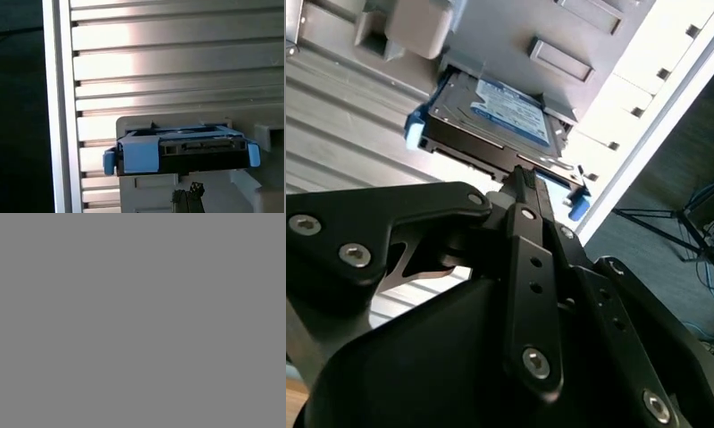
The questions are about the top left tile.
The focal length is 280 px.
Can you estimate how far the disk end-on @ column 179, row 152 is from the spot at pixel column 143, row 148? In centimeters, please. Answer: Roughly 2.8 cm in a straight line.
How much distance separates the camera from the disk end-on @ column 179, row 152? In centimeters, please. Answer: 21.3 cm from the camera.
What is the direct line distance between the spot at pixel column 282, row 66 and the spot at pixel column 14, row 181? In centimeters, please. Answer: Around 117.6 cm.
